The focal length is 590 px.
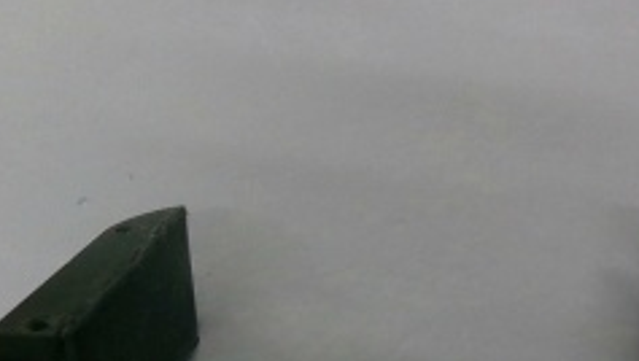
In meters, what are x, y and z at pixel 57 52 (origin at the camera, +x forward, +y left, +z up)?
(0.140, 0.059, 0.029)

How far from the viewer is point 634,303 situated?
9.9 centimetres

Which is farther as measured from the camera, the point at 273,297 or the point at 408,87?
the point at 408,87

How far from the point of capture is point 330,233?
11.1 cm

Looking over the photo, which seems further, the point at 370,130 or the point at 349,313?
the point at 370,130

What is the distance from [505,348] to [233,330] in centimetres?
4.7

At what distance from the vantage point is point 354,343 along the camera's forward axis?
100mm

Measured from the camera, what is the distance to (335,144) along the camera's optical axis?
0.121 meters

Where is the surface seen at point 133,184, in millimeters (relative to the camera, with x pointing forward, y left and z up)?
(120, 36, -1)

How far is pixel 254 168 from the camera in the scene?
120mm

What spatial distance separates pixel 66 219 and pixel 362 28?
76 millimetres

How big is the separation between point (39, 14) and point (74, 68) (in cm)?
2.1

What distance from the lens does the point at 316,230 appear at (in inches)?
4.39

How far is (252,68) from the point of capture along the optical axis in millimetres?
134

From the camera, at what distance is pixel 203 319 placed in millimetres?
104

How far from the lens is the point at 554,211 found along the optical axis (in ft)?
0.359

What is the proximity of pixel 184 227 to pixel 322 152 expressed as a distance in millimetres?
40

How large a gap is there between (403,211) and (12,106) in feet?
0.286

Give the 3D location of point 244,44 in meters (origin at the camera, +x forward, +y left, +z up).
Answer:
(0.137, 0.017, 0.031)

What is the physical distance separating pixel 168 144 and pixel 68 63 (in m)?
0.034

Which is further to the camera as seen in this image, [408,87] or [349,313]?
[408,87]
